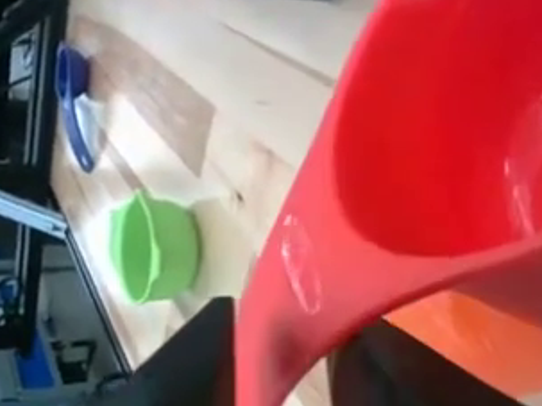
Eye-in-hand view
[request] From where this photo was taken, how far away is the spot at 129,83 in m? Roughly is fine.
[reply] 0.47m
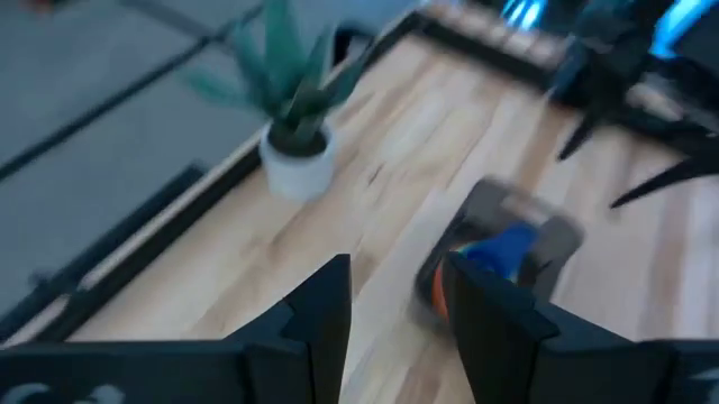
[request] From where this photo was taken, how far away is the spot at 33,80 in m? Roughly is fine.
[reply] 1.89m
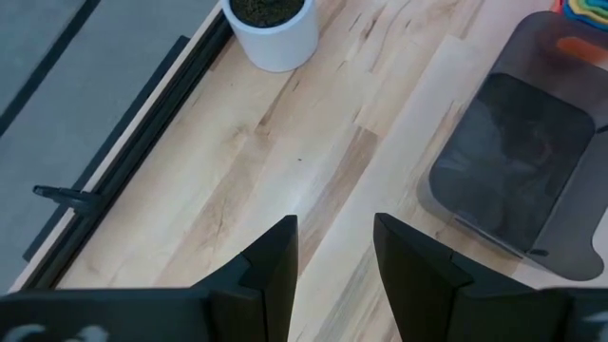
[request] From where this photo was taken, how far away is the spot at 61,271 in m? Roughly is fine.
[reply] 0.34m
